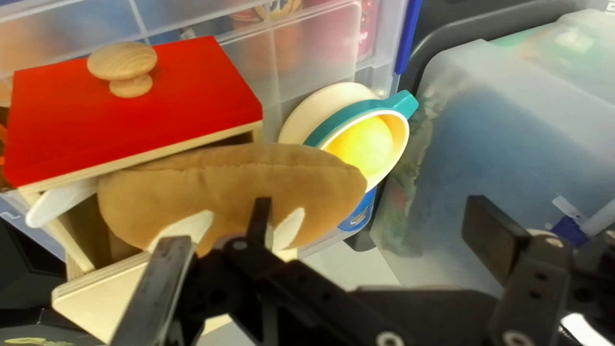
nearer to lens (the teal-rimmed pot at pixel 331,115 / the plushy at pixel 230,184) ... plushy
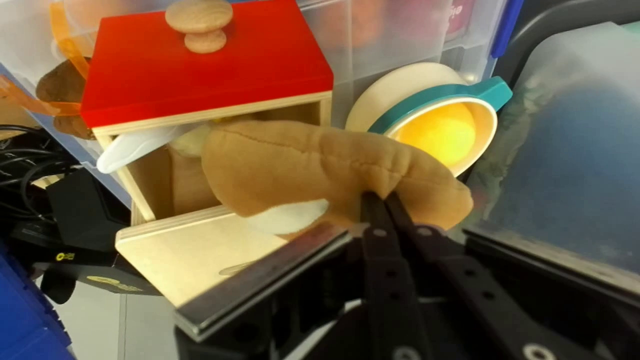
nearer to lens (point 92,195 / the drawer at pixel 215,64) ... drawer at pixel 215,64
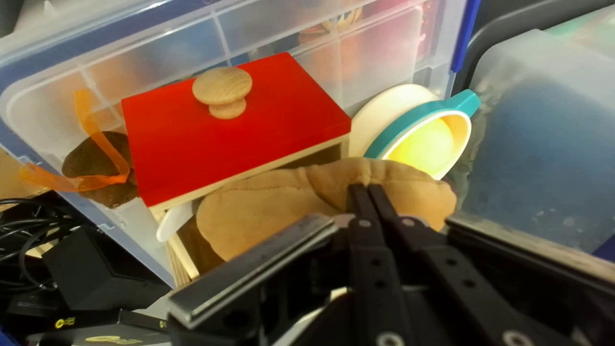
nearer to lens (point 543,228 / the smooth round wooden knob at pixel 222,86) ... smooth round wooden knob at pixel 222,86
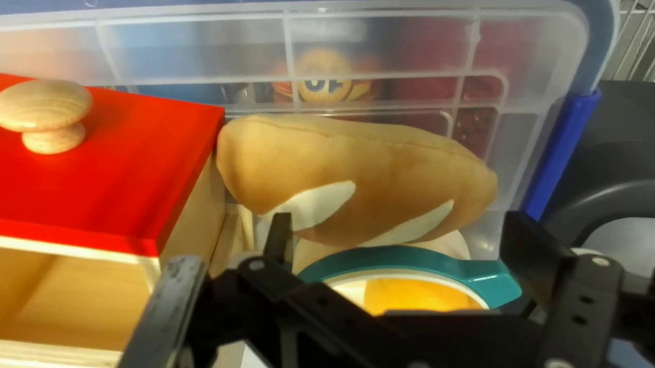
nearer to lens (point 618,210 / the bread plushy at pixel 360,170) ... bread plushy at pixel 360,170
